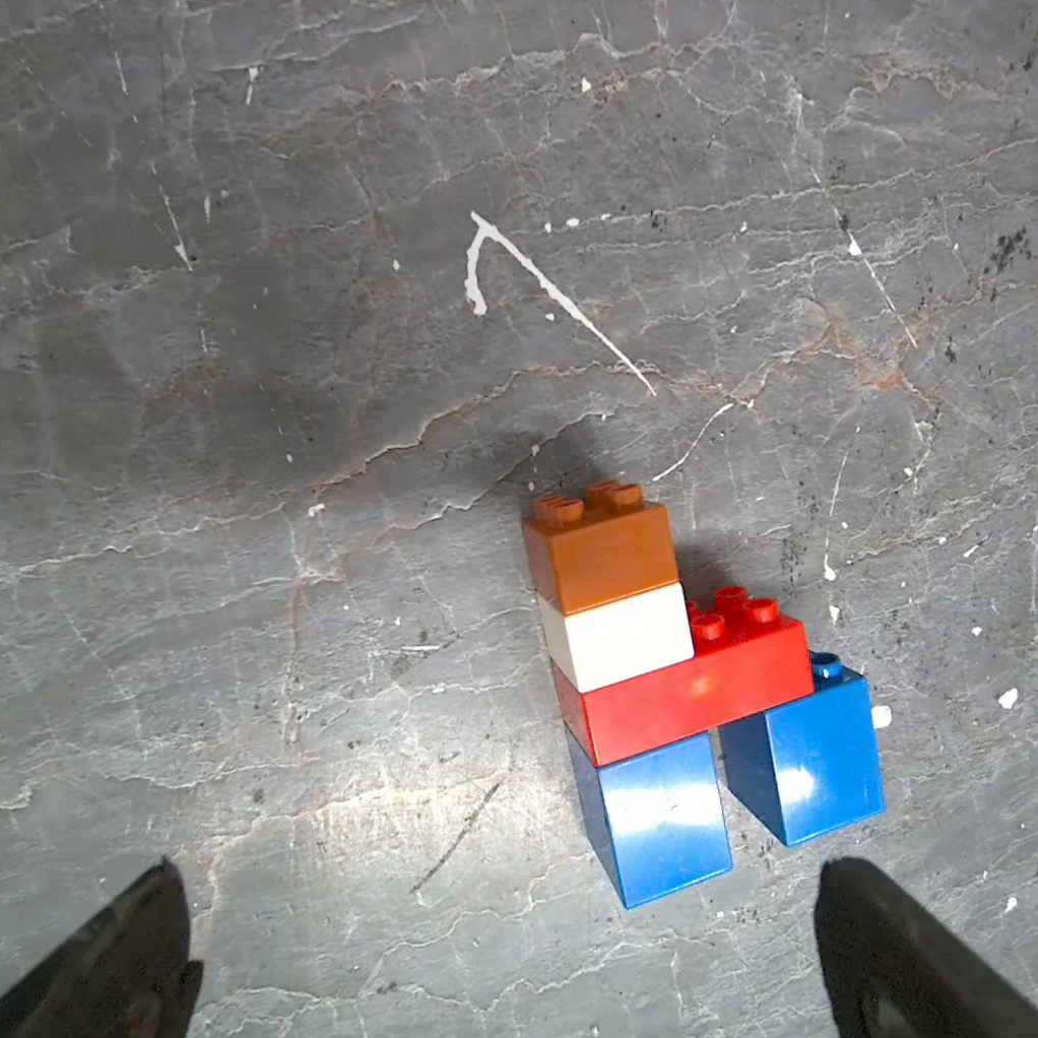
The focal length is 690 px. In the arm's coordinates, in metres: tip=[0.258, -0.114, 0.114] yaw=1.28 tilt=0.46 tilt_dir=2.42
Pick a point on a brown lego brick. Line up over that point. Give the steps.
Brown lego brick: pixel (604, 542)
Spot straight below the gripper: (440, 699)
Error right in the image ≈ 0.037 m
Error up in the image ≈ 0.043 m
Image right, in the arm's axes = (cos(yaw), sin(yaw)) = (cos(1.28), sin(1.28)) = (0.287, 0.958)
Image up, in the arm's axes = (-sin(yaw), cos(yaw)) = (-0.958, 0.287)
Move = error right · image right + error up · image up = 0.037 · (0.287, 0.958) + 0.043 · (-0.958, 0.287) = (-0.031, 0.048) m
Target = tip + move = (0.258, -0.114) + (-0.031, 0.048) = (0.227, -0.066) m
Length of the move = √((-0.031)² + 0.048²) = 0.057 m
Lined up already (within 0.02 m)? 0.057 ≥ 0.02, so no
